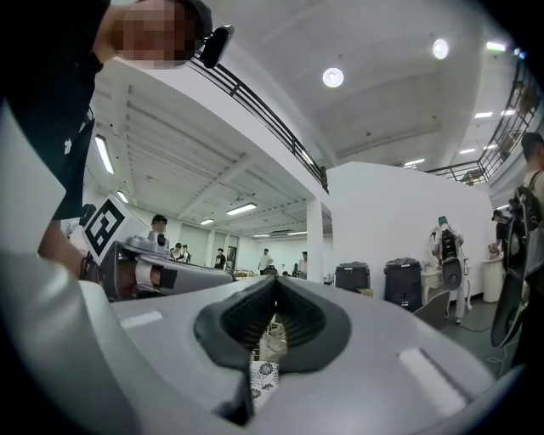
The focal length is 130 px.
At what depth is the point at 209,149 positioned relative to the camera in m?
1.657

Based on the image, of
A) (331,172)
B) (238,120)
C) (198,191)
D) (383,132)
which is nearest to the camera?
(238,120)

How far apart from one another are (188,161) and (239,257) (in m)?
4.860

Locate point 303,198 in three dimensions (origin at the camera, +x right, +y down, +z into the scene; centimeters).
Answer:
(67.3, -36.0, 305.8)

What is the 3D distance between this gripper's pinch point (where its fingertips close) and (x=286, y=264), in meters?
6.043

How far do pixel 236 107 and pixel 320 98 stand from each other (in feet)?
12.702

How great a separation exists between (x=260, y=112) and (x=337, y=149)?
4.850 metres

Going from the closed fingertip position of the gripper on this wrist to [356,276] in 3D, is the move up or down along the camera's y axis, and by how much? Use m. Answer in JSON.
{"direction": "down", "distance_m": 0.961}

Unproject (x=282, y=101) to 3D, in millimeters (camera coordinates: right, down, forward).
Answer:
(177, -3168, 2933)

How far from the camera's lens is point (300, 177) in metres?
2.070

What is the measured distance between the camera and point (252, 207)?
287.8 centimetres

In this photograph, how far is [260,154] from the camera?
4.984ft

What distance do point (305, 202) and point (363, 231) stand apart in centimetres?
149.4

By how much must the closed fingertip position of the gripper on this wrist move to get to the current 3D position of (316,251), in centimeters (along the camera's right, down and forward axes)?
(72.3, 62.4, 205.4)

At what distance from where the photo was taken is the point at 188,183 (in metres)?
2.516

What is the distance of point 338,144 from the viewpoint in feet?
16.721

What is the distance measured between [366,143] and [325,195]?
14.570 feet

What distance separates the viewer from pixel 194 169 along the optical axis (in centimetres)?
204.1

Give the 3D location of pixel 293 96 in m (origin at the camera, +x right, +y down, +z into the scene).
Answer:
(0.534, -3.611, 3.108)

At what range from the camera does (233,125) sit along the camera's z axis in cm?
116.3

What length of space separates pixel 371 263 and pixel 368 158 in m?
5.873

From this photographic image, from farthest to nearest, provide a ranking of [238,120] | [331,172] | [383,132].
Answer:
[383,132]
[331,172]
[238,120]

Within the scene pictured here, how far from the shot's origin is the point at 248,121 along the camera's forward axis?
1.336m

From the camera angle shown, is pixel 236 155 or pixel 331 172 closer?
pixel 236 155

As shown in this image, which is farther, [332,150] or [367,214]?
[332,150]

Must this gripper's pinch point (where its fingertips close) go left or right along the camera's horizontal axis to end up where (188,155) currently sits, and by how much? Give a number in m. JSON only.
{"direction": "left", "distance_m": 1.413}

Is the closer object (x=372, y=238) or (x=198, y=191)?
(x=372, y=238)
